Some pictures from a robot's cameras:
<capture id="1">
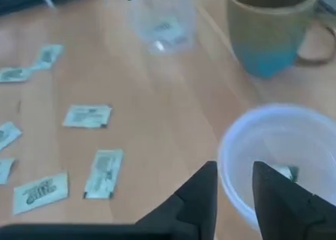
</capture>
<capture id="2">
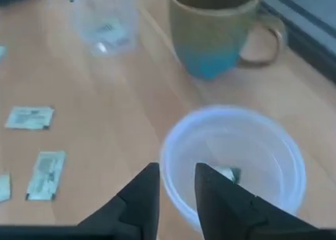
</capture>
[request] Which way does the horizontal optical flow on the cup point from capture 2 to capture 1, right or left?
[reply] right
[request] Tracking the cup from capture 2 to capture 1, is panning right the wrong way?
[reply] no
